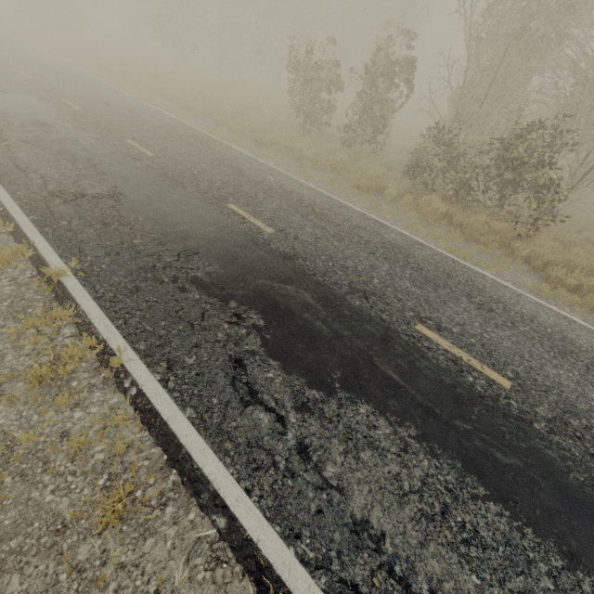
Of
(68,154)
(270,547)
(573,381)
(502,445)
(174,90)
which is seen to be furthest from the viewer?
(174,90)

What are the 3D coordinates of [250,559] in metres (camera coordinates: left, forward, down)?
(0.39, 2.44, 2.16)

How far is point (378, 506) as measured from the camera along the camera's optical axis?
9.25 ft

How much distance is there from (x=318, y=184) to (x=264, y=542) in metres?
10.0

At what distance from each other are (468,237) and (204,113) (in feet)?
47.1

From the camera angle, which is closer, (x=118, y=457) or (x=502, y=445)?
(x=118, y=457)

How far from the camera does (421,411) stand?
12.0 ft

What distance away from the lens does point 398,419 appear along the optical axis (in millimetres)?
3531

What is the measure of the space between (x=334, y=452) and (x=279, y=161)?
11.1 m

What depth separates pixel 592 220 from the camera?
13.4 m

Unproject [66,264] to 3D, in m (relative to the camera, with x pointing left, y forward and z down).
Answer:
(3.43, 4.42, -0.48)

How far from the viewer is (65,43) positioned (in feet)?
76.1

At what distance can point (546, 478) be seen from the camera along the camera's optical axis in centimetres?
331

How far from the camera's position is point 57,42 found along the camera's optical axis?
76.9 ft

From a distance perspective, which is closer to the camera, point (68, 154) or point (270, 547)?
point (270, 547)

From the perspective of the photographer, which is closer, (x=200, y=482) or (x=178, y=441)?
(x=200, y=482)

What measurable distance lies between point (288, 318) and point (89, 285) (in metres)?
2.94

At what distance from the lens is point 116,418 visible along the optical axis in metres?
3.04

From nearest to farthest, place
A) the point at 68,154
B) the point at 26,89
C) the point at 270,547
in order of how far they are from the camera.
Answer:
1. the point at 270,547
2. the point at 68,154
3. the point at 26,89

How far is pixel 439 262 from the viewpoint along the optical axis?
709cm

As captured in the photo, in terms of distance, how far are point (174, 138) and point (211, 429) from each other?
10524mm
